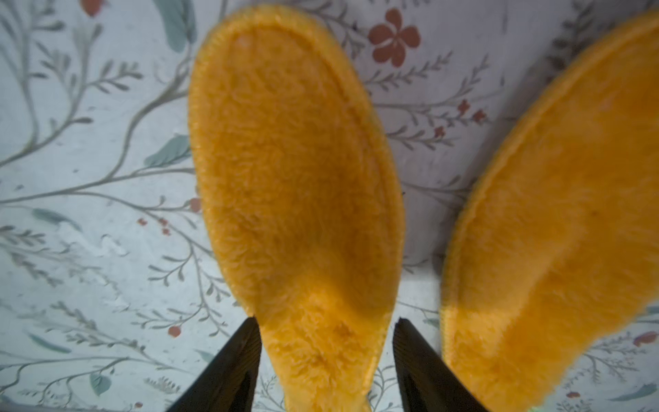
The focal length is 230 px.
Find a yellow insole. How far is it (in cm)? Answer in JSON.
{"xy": [300, 187], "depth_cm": 8.6}
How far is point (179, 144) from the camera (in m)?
0.09
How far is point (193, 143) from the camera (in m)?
0.08
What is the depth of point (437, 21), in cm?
6.8
